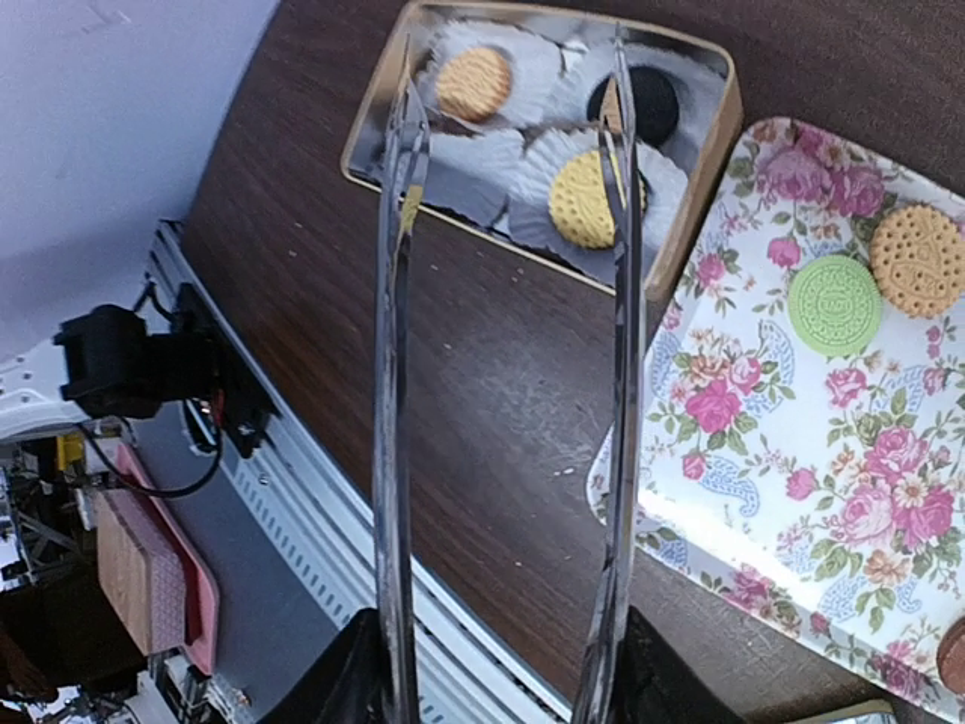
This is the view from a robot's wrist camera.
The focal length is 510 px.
Q: Tell me, which is closer to the gripper's fingertips: the floral tray at [802, 483] or the yellow cookie at [474, 83]?
[a] the yellow cookie
[b] the floral tray
A: [b] the floral tray
Q: Quick question: the box at [419, 18] or the black cookie at [655, 97], which is closer to the gripper's fingertips?
[a] the black cookie
[b] the box
A: [a] the black cookie
Q: Compared with the box at [419, 18], is the orange cookie at [915, 245] further right or left in the photo?
[a] right
[b] left
A: [a] right
